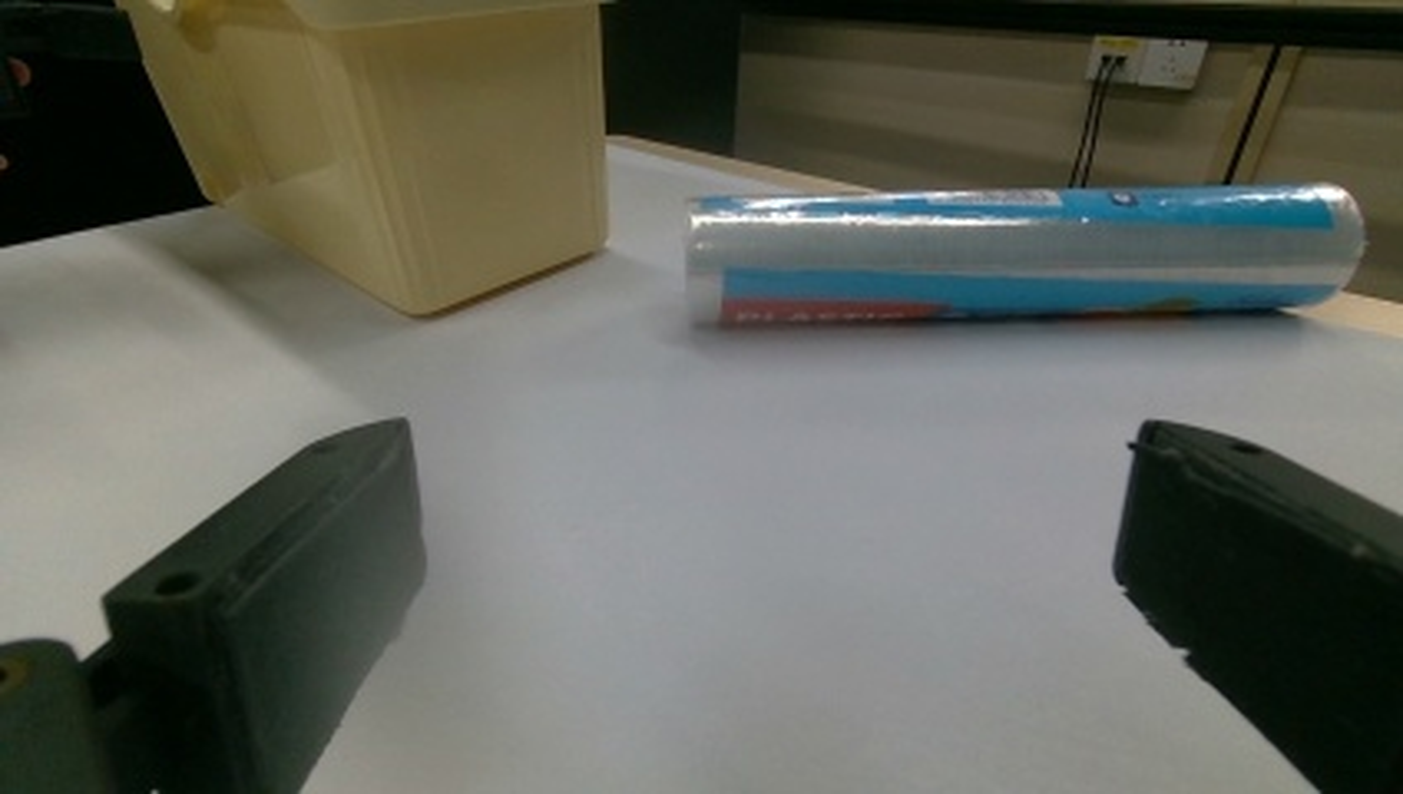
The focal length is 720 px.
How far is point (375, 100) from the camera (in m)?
0.299
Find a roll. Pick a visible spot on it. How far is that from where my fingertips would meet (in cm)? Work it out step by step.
Where the fingertips would meet: pixel (757, 438), depth ~ 11.2 cm
Roll: pixel (878, 256), depth ~ 32.2 cm
Ahead = object depth - fingertip depth = 32.2 - 11.2 = 21.0 cm
Right of the fingertips ~ 7.1 cm
Down from the fingertips ~ -6.9 cm
Straight-line distance = sqrt(ahead**2 + right**2 + down**2) = sqrt(21.0**2 + 7.1**2 + (-6.9)**2) = 23.2 cm
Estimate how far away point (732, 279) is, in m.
0.322
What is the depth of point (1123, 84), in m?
1.461
